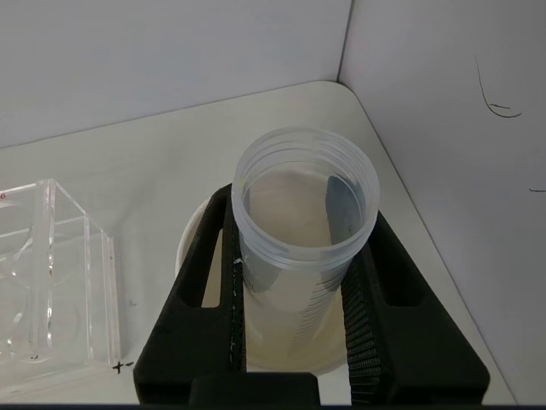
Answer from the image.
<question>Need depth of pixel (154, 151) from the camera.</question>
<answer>Looks like 26.9 cm.</answer>
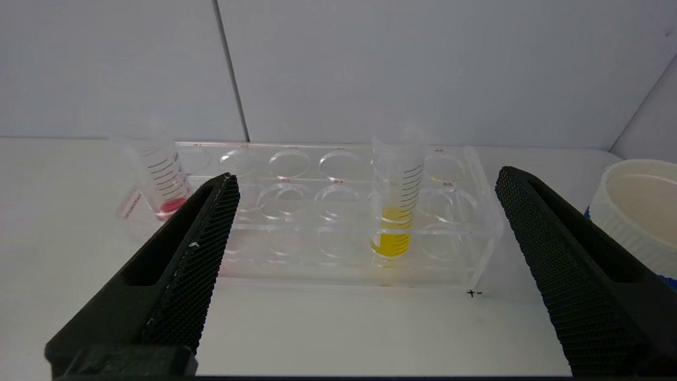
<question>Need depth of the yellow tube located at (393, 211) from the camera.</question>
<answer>Looks like 20.5 cm.</answer>
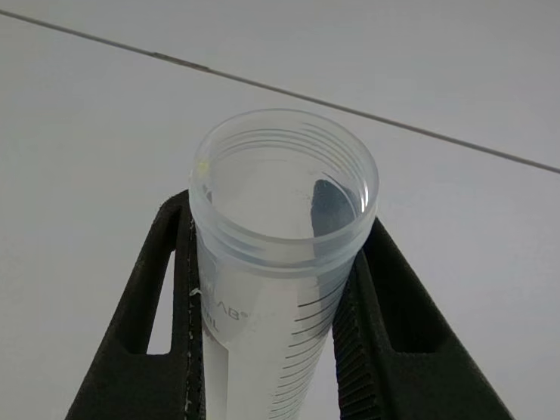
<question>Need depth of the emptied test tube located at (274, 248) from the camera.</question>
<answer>Looks like 11.9 cm.</answer>
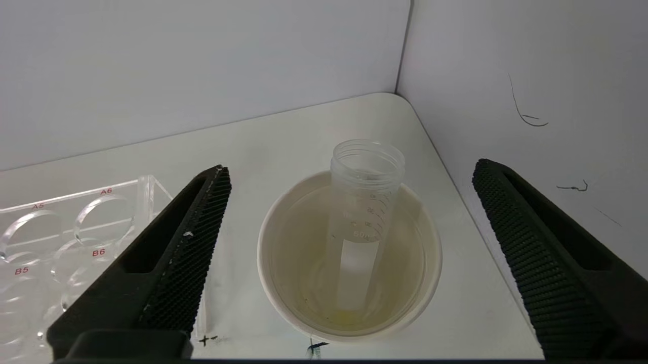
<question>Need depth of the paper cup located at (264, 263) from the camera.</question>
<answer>Looks like 13.6 cm.</answer>
